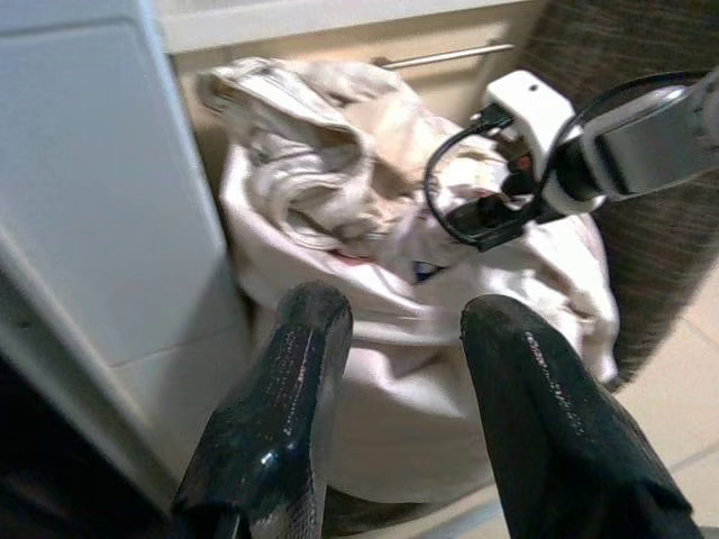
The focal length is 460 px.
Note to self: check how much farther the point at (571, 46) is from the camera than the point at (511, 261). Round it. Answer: Approx. 7 inches.
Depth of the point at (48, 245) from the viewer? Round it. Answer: Approx. 11 inches.
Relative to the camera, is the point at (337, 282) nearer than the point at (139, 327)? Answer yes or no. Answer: Yes.
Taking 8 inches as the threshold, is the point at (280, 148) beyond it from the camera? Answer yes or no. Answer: Yes.
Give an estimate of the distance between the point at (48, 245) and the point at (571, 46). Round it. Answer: Approx. 22 inches.
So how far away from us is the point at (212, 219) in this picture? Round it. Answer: Approx. 13 inches.
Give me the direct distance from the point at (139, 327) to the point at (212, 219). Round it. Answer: Approx. 4 inches.
